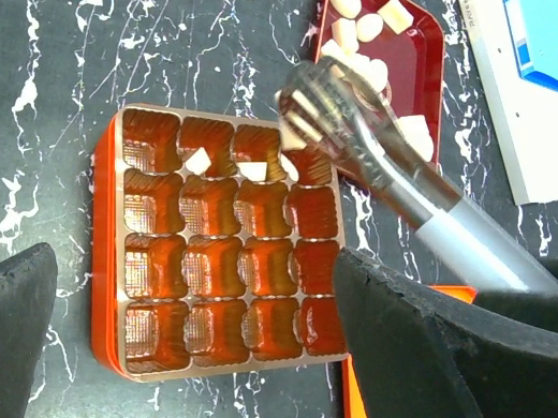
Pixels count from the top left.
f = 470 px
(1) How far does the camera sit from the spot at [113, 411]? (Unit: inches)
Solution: 12.3 in
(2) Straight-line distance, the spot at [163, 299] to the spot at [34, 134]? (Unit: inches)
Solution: 6.1 in
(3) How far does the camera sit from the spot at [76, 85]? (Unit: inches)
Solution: 13.5 in
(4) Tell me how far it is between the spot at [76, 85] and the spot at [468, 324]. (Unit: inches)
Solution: 13.3 in
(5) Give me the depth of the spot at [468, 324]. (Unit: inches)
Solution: 3.6 in
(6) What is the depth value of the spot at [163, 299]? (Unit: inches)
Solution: 11.7 in
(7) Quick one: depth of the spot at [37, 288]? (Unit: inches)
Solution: 4.8 in
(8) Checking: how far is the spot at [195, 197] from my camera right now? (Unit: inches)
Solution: 14.3 in
